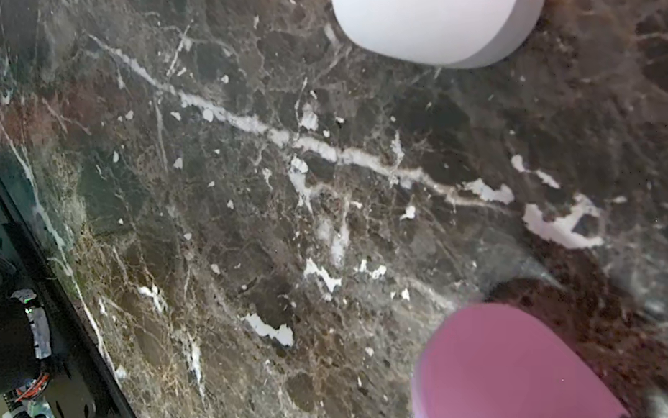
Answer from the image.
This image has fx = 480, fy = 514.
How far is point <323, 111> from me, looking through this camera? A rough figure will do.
18 cm
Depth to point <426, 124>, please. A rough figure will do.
15 cm
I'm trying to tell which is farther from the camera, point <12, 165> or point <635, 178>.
point <12, 165>
